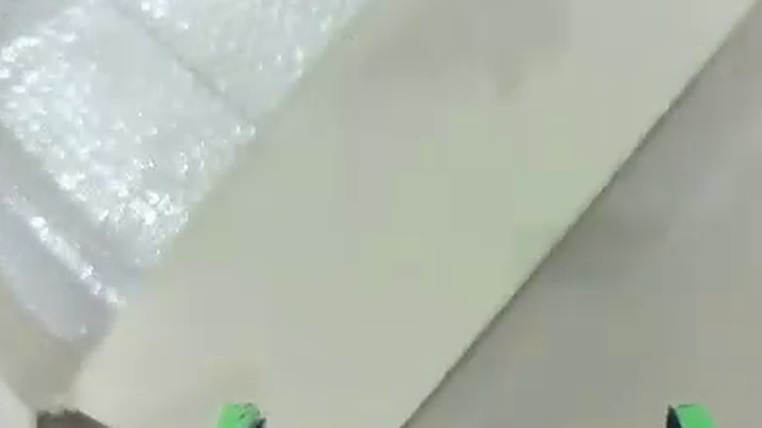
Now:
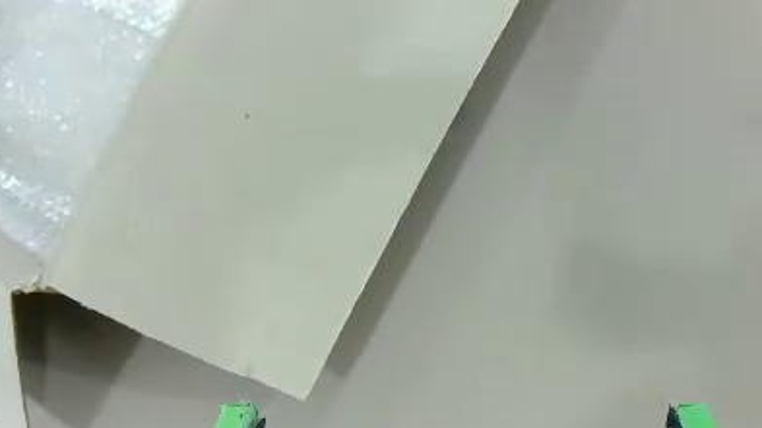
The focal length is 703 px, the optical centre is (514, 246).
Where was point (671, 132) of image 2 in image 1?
[728, 310]
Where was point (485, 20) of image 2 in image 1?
[581, 182]
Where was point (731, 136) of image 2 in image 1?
out of view
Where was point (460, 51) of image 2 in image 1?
[547, 213]
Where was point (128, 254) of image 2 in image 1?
[164, 390]
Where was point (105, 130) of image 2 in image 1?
[135, 174]
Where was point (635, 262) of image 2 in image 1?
out of view
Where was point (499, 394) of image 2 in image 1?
out of view
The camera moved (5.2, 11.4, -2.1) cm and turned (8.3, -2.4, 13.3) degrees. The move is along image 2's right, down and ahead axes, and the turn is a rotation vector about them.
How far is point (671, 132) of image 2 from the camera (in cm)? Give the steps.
Match in image 1: (728, 310)
Lens distortion: small
With the camera's turn undone = (728, 310) rotated by (-8.3, 2.4, -13.3) degrees = (786, 359)
Parallax in y = 359 - 132 = 227 px
Pixels from centre = 359 - 246 = 113 px
Depth = (focal length * move down - pixels from centre * move ahead) / parallax = (703 * 11.4 - 113 * (-2.1)) / 227 = (8014.2 - (-237.3)) / 227 = 8251.5 / 227 = 36.4 cm
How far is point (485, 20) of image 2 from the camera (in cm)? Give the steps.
Match in image 1: (581, 182)
Lens distortion: too large to triangulate
Depth by eye: about 31.7 cm
